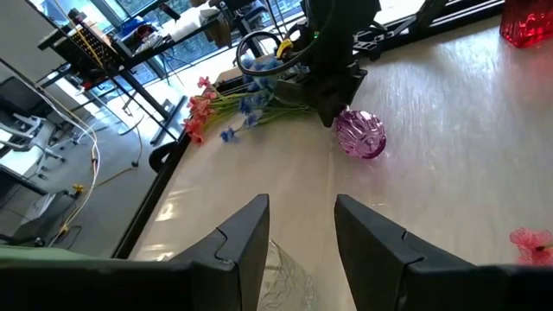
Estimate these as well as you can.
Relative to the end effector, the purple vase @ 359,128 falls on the right.
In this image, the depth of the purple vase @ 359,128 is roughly 35 cm.
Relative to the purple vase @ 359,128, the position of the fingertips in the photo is lower.
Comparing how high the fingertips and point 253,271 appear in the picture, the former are higher.
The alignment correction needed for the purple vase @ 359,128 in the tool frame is 9 cm to the right and 3 cm down.
